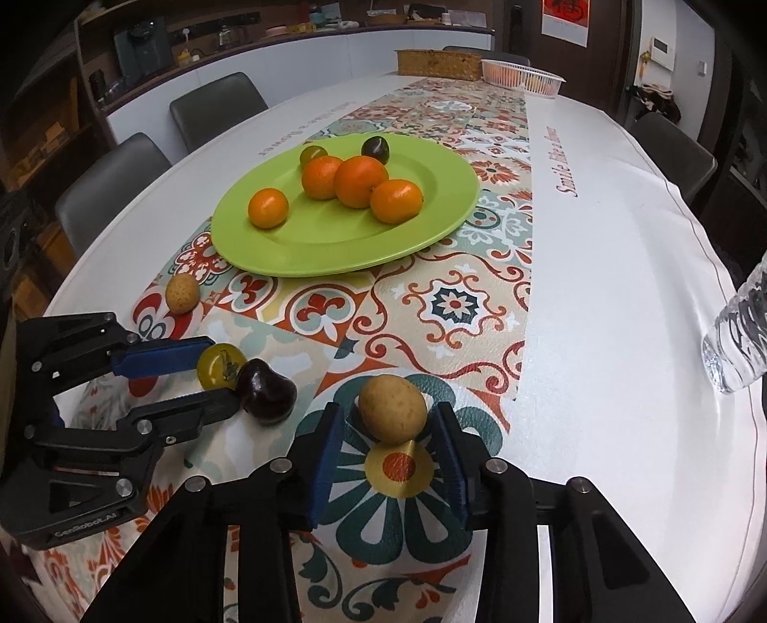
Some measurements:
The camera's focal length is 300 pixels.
Moving leftward in the image from the dark fruit at (267, 394), is the gripper heading away from or toward the tan round fruit at (392, 407)?
away from
If a cloth were dragged sideways across the view toward the left, which would be the final one it met, the tan round fruit at (392, 407) or the dark fruit at (267, 394)?
the dark fruit
